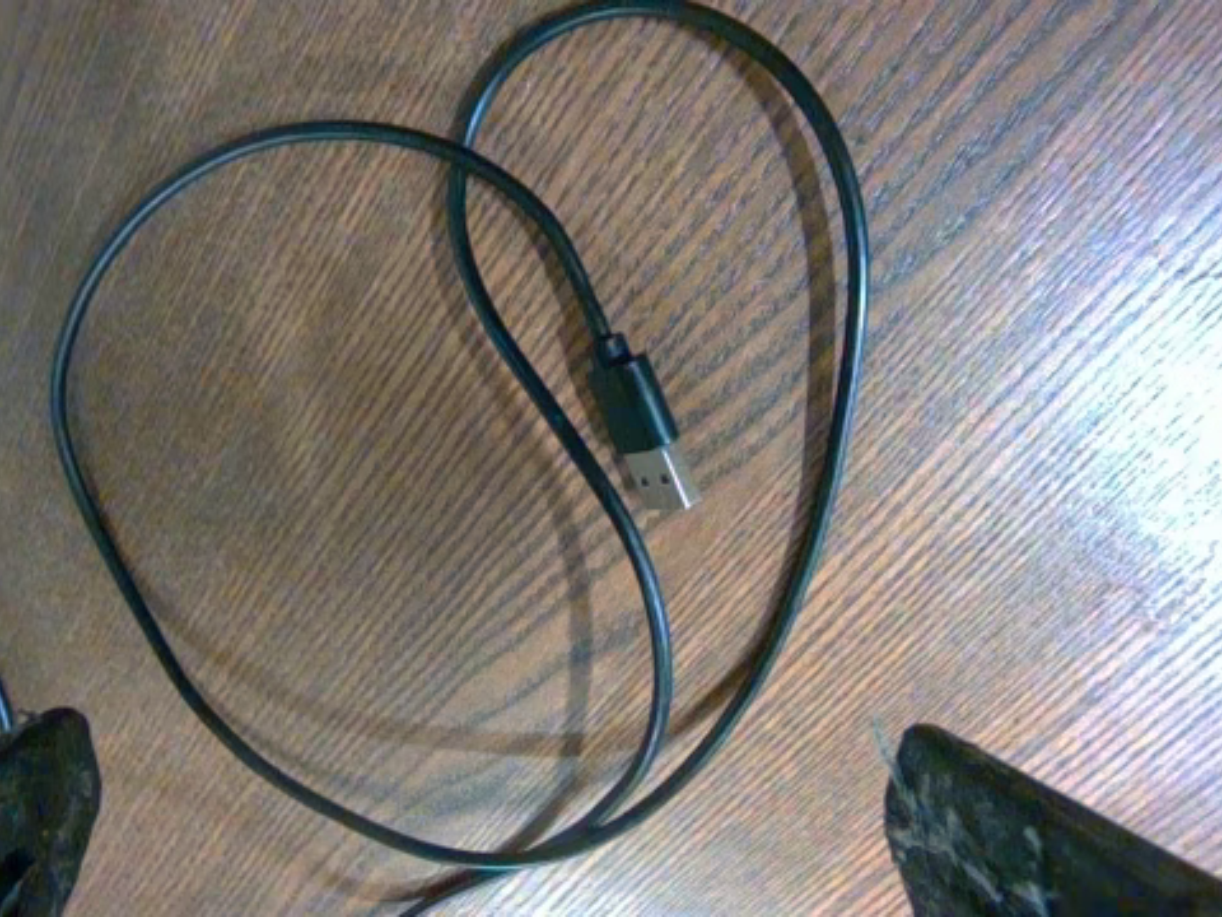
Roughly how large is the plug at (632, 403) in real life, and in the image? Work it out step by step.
Physical size ~ 3.6 cm
Endpoints: (609, 338), (671, 510)
Size in pixels = sqrt((671 - 609)**2 + (510 - 338)**2) = 183 px
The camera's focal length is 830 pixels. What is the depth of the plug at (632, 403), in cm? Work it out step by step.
Distance from the camera = focal length * physical size / size in pixels = 830 * 3.6 / 183 = 16.3 cm
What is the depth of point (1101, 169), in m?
0.135
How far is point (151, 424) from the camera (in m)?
0.188
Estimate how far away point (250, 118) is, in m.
0.165
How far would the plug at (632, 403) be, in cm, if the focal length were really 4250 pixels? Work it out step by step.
Distance from the camera = focal length * physical size / size in pixels = 4250 * 3.6 / 183 = 83.6 cm
